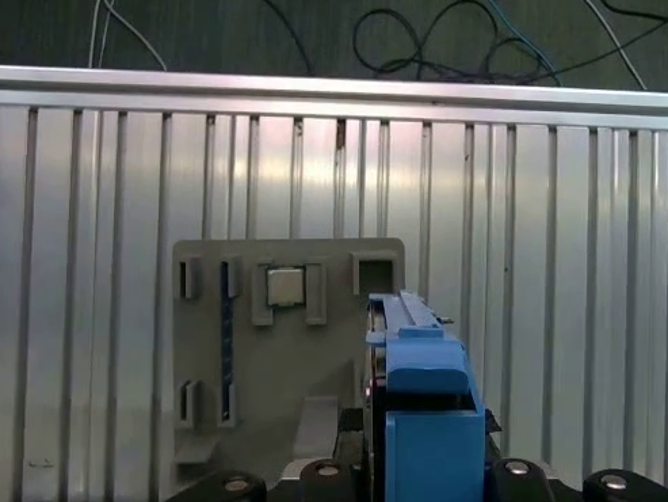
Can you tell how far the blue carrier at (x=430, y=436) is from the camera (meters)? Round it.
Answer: Roughly 0.11 m.
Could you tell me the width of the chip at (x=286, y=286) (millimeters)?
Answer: Roughly 32 mm.
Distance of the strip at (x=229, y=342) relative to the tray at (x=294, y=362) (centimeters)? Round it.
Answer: Roughly 6 cm.
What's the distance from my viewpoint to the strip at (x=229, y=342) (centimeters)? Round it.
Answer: Roughly 48 cm.
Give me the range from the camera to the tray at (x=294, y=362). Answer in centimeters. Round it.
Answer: Roughly 48 cm.
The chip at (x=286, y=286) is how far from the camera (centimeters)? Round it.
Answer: Roughly 48 cm.
